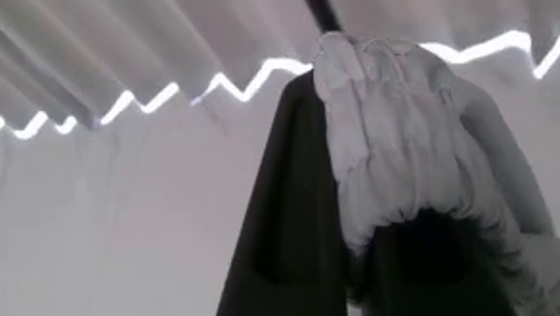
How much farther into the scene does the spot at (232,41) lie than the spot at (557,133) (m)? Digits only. 0.26
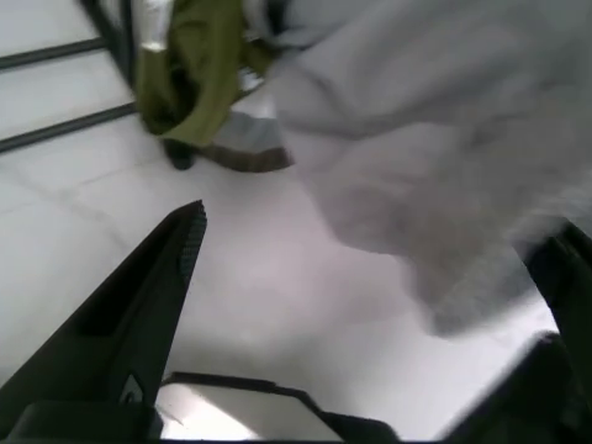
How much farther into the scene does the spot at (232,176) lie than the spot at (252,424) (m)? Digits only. 0.35
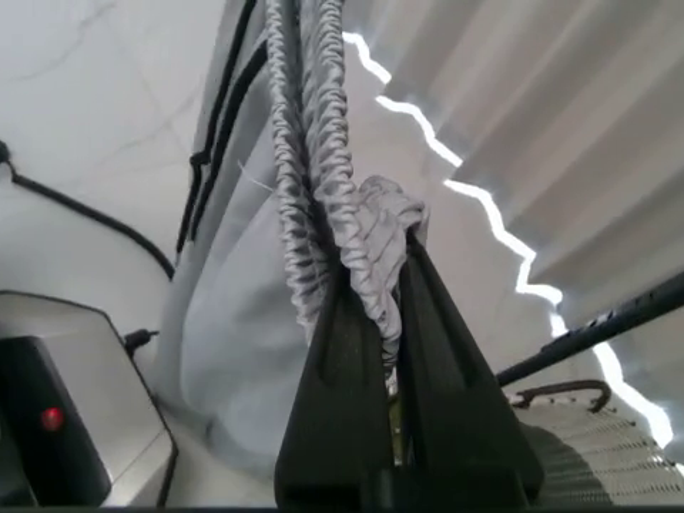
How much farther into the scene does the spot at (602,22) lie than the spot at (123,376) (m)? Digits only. 0.40
